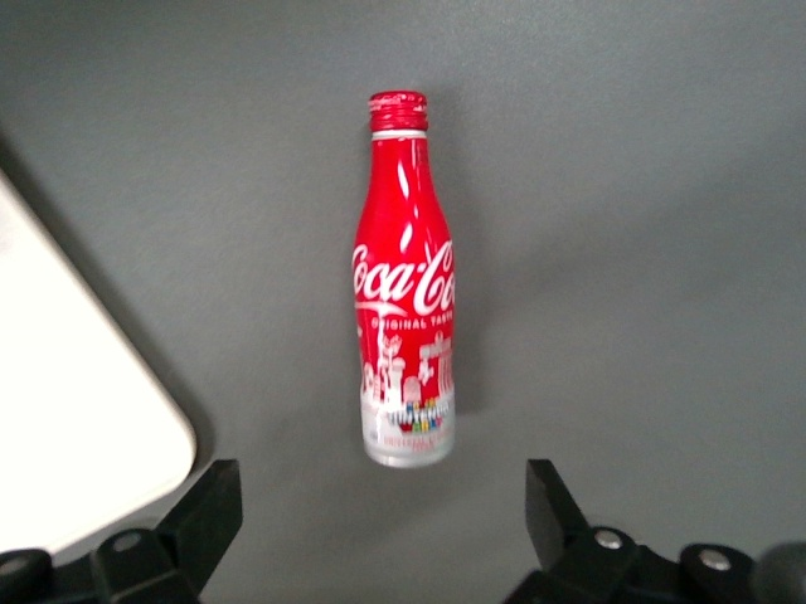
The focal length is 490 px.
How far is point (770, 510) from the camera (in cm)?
31.2
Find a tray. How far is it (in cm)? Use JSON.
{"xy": [76, 378], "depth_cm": 29.4}
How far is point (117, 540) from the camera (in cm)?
9.6
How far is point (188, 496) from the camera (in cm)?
11.7
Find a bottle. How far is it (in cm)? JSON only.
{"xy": [406, 279], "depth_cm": 22.7}
